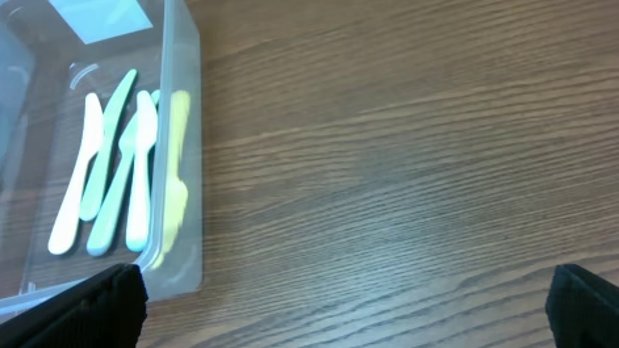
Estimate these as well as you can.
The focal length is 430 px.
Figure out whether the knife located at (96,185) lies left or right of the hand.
Left

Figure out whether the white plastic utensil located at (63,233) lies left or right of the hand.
Left

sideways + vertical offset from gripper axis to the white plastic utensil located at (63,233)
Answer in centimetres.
24.5 cm left, then 16.5 cm down

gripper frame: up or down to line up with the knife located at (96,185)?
Down

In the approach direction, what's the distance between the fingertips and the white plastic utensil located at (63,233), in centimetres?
22.9 cm

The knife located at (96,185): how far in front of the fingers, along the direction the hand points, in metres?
0.263 m

